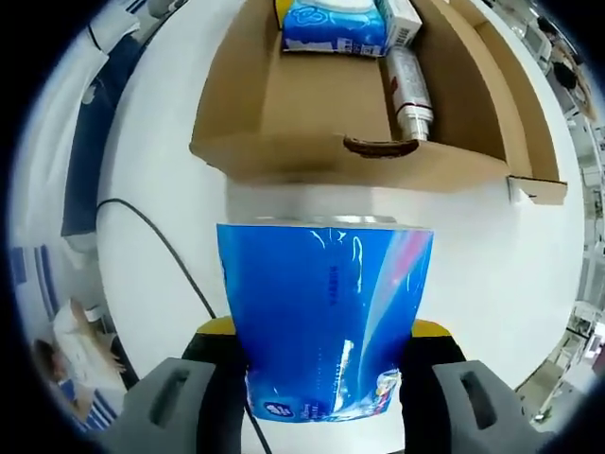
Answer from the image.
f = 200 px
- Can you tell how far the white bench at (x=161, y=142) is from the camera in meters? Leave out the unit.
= 0.155
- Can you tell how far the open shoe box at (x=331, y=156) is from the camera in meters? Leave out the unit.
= 0.084
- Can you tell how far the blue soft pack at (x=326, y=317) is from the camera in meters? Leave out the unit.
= 0.069
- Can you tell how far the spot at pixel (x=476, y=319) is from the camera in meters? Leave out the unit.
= 0.154
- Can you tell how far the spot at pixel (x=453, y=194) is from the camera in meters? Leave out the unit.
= 0.149
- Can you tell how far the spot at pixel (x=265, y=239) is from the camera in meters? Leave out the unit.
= 0.073
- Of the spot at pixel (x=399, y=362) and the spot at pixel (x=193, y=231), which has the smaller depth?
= spot at pixel (x=399, y=362)
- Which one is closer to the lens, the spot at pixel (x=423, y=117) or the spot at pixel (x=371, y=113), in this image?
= spot at pixel (x=423, y=117)
